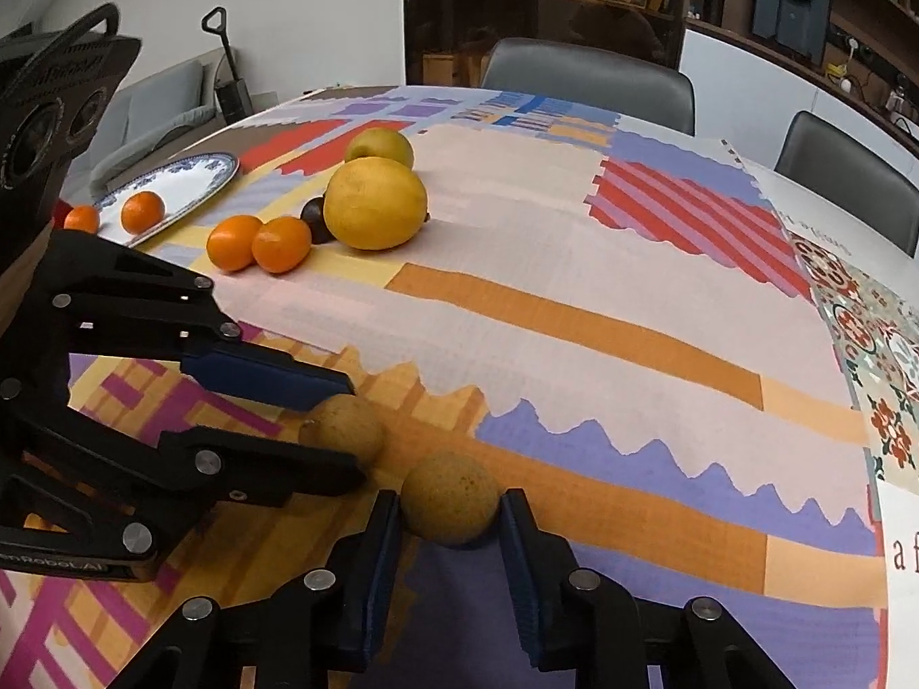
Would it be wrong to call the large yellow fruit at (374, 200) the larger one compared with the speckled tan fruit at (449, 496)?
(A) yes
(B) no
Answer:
(B)
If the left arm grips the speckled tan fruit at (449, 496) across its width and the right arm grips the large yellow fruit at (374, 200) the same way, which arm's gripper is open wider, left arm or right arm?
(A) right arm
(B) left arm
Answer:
(A)
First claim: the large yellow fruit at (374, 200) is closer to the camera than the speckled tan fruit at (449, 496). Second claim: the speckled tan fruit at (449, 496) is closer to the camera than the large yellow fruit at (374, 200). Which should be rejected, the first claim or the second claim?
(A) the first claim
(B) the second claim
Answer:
(A)
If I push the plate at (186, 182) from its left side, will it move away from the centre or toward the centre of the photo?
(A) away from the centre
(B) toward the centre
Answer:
(B)
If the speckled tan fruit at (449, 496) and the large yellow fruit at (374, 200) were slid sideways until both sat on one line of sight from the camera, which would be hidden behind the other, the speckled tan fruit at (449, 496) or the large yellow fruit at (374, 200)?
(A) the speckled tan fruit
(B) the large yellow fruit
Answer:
(B)
